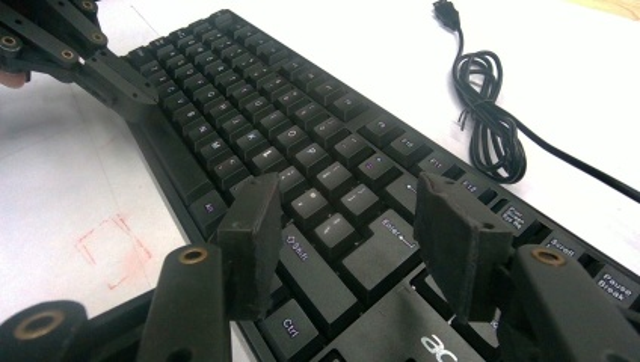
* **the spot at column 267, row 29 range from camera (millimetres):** 311
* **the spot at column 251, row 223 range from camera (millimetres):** 74
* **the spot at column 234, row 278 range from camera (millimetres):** 73
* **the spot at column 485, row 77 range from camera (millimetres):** 225
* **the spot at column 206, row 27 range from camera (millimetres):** 284
